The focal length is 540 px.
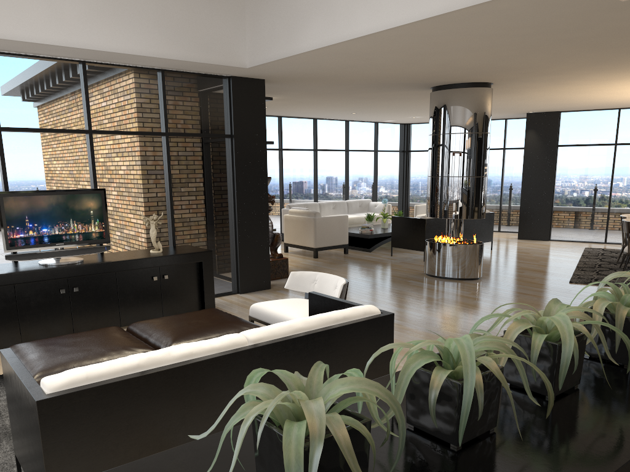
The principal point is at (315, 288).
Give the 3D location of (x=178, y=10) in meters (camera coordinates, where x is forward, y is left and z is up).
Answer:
(5.54, 1.39, 2.83)

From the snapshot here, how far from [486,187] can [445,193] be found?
568 millimetres

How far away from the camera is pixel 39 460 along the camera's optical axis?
2.28 meters

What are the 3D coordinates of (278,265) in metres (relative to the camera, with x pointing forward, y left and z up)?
(8.08, 0.54, 0.34)

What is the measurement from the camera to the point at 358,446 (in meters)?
0.91

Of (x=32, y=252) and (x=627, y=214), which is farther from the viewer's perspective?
(x=627, y=214)

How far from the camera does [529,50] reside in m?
5.31

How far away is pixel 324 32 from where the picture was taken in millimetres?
5041

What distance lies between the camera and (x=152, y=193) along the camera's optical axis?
6.34 meters

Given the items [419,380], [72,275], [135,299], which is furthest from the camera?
[135,299]

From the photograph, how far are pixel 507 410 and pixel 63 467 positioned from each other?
1836 mm

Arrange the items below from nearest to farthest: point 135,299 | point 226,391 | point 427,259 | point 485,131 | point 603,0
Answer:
point 226,391
point 603,0
point 135,299
point 485,131
point 427,259

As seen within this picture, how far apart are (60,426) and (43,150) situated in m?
4.26

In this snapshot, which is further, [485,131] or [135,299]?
[485,131]

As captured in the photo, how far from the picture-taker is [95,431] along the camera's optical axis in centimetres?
231

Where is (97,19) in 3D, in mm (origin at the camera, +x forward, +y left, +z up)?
(5080, 2034, 2515)

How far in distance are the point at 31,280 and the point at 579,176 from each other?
1073 centimetres

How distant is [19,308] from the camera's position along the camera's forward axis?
5024 mm

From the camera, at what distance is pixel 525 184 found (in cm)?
1195

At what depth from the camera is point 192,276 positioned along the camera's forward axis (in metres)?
6.06

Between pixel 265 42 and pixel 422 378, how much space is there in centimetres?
547

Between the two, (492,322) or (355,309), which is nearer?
(355,309)

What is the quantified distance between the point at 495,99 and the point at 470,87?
2.14 meters
